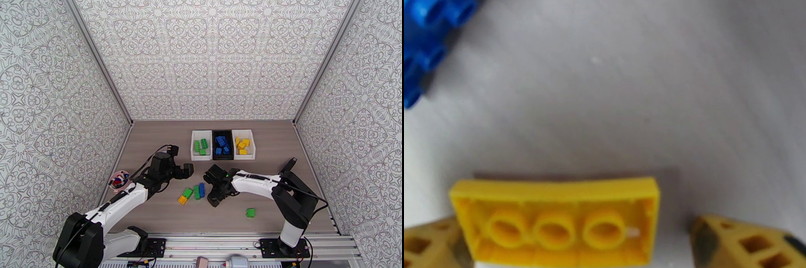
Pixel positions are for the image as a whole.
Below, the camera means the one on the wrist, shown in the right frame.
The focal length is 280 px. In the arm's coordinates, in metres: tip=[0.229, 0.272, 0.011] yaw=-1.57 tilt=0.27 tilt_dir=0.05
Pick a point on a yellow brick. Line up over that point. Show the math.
Yellow brick: at (555, 223)
Where the gripper would land: (594, 234)
Gap right in the image ≈ -0.012 m
Gap up in the image ≈ 0.009 m
Image right, in the arm's axes = (cos(yaw), sin(yaw)) = (cos(-1.57), sin(-1.57)) = (0.001, -1.000)
Image up, in the arm's axes = (-sin(yaw), cos(yaw)) = (1.000, 0.001)
Move = gap right × image right + gap up × image up = -0.012 × (0.001, -1.000) + 0.009 × (1.000, 0.001) = (0.009, 0.012) m
New position = tip + move = (0.229, 0.272) + (0.009, 0.012) = (0.238, 0.284) m
Length of the move = √(0.009² + 0.012²) = 0.015 m
Lined up to begin with (within 0.02 m)? 0.015 < 0.02, so yes
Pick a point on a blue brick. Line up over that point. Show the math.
Blue brick: at (416, 32)
Where the gripper would land: (594, 234)
Gap right in the image ≈ -0.042 m
Gap up in the image ≈ 0.070 m
Image right, in the arm's axes = (cos(yaw), sin(yaw)) = (cos(-1.57), sin(-1.57)) = (0.001, -1.000)
Image up, in the arm's axes = (-sin(yaw), cos(yaw)) = (1.000, 0.001)
Move = gap right × image right + gap up × image up = -0.042 × (0.001, -1.000) + 0.070 × (1.000, 0.001) = (0.070, 0.042) m
New position = tip + move = (0.229, 0.272) + (0.070, 0.042) = (0.299, 0.314) m
Length of the move = √(0.070² + 0.042²) = 0.082 m
Lined up to begin with (within 0.02 m)? 0.082 ≥ 0.02, so no
